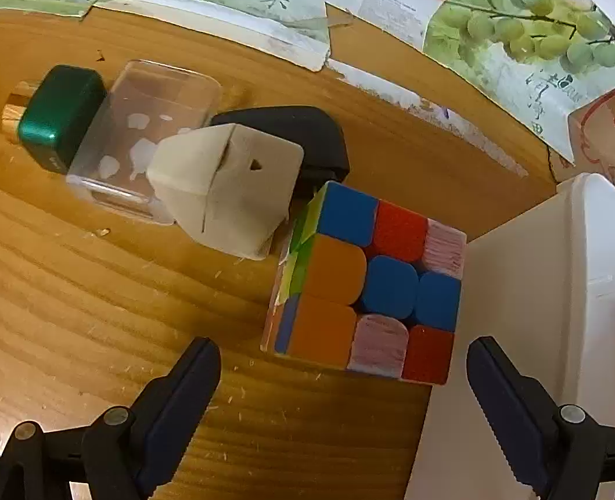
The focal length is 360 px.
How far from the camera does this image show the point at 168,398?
0.079 m

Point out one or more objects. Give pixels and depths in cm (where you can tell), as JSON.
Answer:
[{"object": "cream house-shaped box", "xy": [229, 188], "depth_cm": 9.5}, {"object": "white storage bin", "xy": [589, 322]}, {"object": "clear case", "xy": [147, 142]}, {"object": "colourful puzzle cube", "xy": [369, 287], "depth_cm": 10.4}, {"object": "green bottle", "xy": [60, 115], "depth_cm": 10.5}]

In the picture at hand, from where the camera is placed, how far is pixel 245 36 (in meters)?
0.175

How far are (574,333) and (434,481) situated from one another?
89mm

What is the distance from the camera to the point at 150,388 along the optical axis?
0.269ft

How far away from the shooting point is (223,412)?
0.135 meters

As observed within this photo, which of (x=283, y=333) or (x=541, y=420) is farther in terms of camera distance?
(x=283, y=333)

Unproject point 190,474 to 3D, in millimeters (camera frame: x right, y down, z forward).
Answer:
(-52, 95, 125)

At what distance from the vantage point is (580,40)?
0.171 metres

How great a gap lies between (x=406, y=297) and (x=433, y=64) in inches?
7.32

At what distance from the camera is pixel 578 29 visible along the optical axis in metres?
0.164

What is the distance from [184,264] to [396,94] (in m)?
0.153

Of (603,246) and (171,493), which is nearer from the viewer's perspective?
(171,493)

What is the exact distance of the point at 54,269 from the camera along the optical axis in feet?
0.417

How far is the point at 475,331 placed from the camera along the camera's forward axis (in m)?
0.138

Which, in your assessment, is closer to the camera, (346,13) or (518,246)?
(518,246)

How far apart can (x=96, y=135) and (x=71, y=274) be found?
59 mm

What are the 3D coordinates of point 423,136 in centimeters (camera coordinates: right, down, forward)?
(6.7, -6.7, 19.4)
